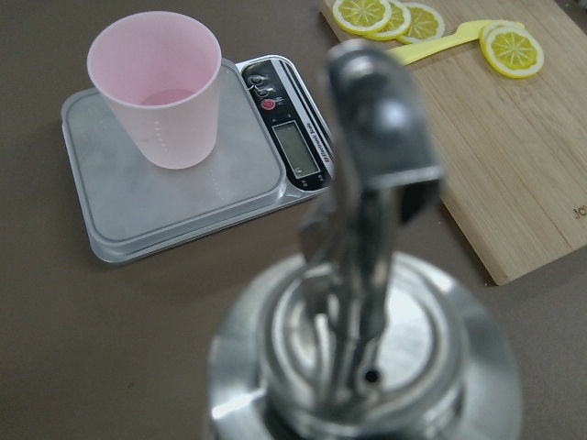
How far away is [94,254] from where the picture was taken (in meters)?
0.323

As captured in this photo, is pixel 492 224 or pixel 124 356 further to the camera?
pixel 492 224

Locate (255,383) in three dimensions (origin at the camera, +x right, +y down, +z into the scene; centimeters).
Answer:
(-1.2, 5.3, 13.5)

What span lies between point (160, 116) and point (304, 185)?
0.131 metres

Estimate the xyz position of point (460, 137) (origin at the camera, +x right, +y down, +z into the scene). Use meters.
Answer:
(0.145, -0.071, 0.370)

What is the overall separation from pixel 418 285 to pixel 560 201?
0.271m

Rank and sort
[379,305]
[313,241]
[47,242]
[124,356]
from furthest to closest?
1. [47,242]
2. [124,356]
3. [313,241]
4. [379,305]

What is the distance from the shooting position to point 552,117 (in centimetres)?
38.5

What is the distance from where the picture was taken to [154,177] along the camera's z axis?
31.1 centimetres

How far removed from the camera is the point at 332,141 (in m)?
0.356

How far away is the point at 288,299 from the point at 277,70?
0.294m

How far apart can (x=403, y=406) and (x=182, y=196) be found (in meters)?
0.226

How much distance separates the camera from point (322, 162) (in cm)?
34.5

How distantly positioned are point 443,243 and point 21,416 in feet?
1.066

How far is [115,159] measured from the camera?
31.4 centimetres

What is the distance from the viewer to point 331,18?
42.4cm

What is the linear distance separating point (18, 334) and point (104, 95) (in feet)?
0.598

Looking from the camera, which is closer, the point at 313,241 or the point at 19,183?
the point at 313,241

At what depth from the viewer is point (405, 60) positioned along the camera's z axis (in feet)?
1.299

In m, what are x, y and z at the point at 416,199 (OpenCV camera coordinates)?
(0.028, -0.004, 0.096)

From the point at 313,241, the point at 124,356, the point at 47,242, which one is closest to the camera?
the point at 313,241

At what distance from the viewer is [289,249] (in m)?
0.334

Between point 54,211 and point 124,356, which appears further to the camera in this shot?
point 54,211
